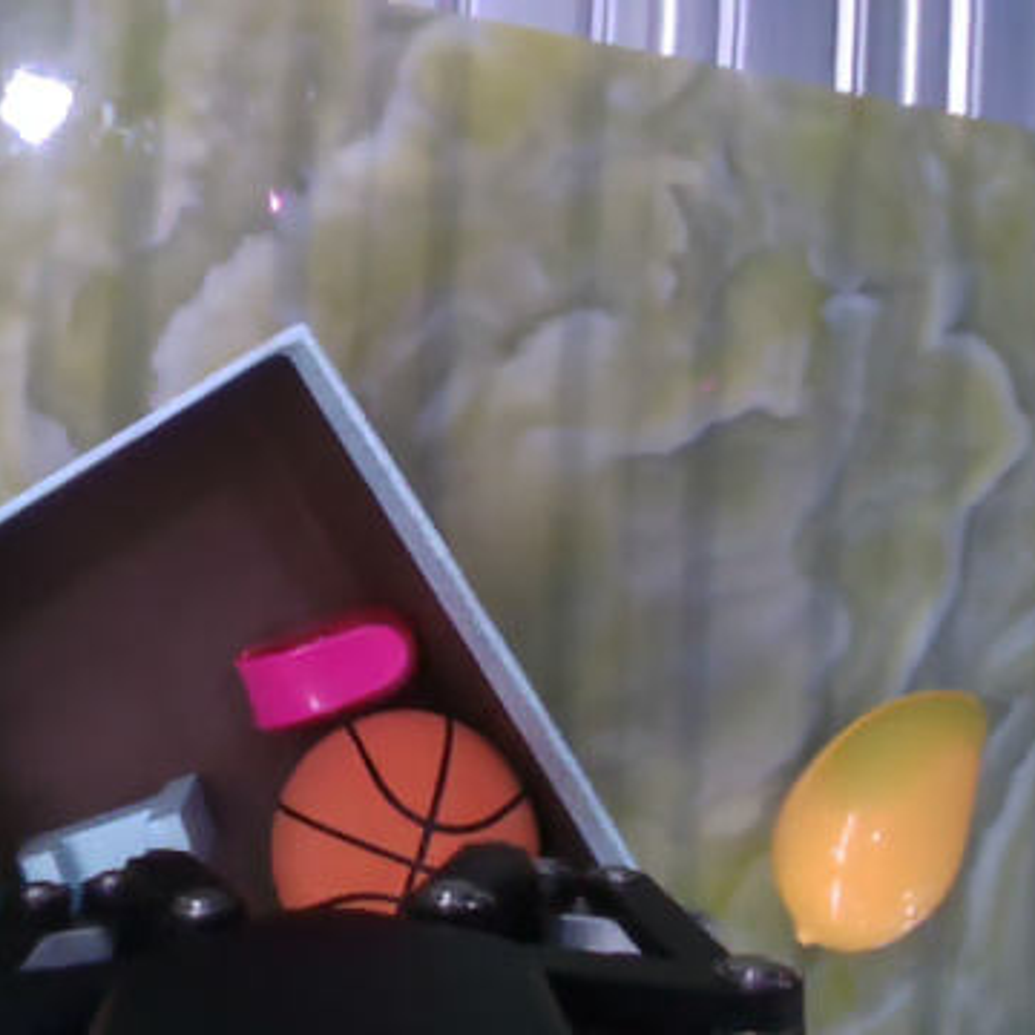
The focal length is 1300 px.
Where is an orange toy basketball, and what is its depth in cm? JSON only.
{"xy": [403, 789], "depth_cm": 27.0}
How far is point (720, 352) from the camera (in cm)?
35.6
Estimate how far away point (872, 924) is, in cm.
32.8
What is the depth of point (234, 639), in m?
0.31
